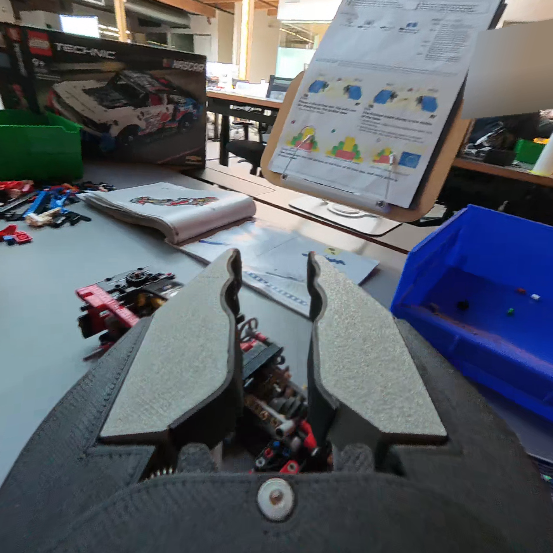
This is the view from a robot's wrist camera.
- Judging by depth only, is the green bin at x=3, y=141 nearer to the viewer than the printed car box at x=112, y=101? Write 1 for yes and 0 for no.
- 1
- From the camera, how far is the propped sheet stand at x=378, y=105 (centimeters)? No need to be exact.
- 57cm
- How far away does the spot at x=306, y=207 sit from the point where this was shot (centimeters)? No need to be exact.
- 70cm
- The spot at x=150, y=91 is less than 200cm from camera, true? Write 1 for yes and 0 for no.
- 1
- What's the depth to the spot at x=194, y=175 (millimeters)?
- 822mm
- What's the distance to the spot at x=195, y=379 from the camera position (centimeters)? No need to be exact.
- 7cm
